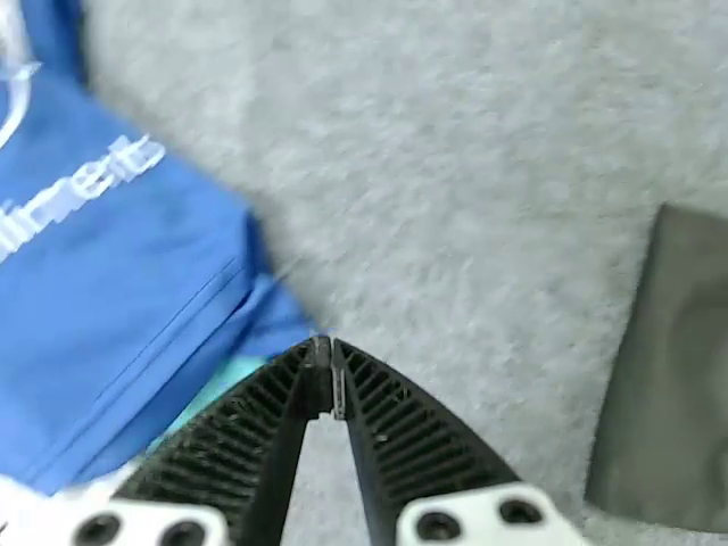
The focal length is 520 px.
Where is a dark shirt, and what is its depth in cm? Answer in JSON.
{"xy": [677, 364], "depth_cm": 27.5}
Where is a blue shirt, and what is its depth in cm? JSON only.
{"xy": [104, 262], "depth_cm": 21.7}
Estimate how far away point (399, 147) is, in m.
0.27
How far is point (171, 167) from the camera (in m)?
0.25
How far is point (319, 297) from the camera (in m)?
0.28
